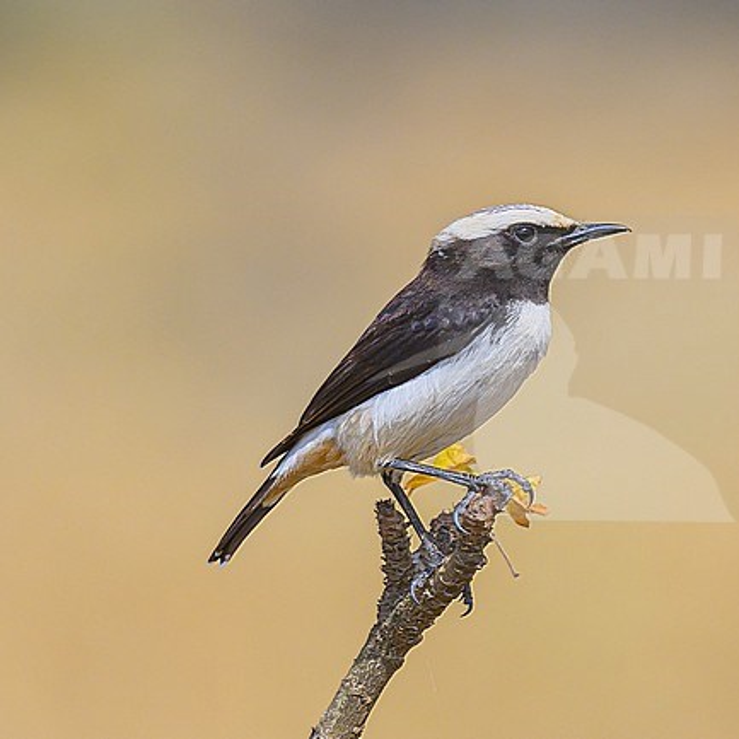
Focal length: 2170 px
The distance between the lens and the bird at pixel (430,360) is 56 centimeters.
